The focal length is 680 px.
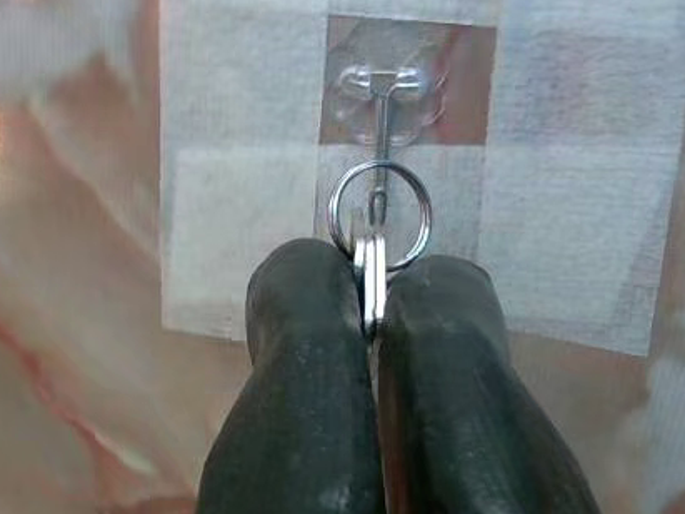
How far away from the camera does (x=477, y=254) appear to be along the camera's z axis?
129 millimetres

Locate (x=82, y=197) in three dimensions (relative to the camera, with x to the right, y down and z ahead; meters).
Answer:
(-0.055, -0.013, 0.142)

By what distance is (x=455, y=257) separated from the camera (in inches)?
5.12

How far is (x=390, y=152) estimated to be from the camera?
0.416 feet

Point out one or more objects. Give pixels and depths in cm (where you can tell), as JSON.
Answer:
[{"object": "silver key ring", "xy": [379, 216]}, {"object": "hook", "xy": [390, 112], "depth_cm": 12.5}]

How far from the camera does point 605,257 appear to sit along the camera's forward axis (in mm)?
126

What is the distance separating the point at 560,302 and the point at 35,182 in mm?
111

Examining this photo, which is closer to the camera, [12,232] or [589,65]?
[589,65]

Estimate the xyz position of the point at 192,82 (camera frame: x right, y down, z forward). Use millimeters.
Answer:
(-29, -34, 130)

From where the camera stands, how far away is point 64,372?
0.513 feet

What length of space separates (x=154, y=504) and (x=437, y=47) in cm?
12.4

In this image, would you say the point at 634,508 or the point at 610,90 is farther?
the point at 634,508

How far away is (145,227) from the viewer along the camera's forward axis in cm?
14.1

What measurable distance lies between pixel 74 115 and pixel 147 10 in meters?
0.027

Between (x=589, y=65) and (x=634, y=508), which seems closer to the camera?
(x=589, y=65)

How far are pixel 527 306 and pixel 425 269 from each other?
0.029 metres

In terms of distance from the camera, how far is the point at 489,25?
4.64 inches

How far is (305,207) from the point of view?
13.3 cm
